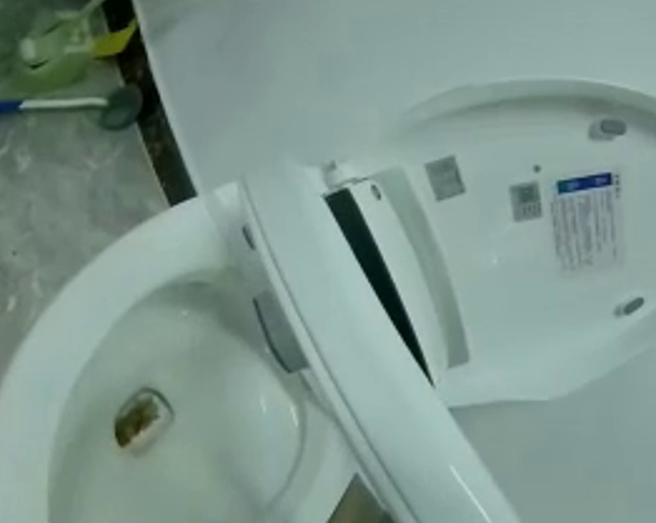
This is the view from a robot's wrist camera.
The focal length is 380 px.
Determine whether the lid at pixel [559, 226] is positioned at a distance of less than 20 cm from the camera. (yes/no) No
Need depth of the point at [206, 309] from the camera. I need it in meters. Around 0.567 m.
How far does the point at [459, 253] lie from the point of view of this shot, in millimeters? Roughly 502 mm.
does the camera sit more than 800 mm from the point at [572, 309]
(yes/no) No
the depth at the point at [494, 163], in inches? That's 18.1 in.
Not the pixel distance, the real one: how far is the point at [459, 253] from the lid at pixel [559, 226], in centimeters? ~14.1 cm
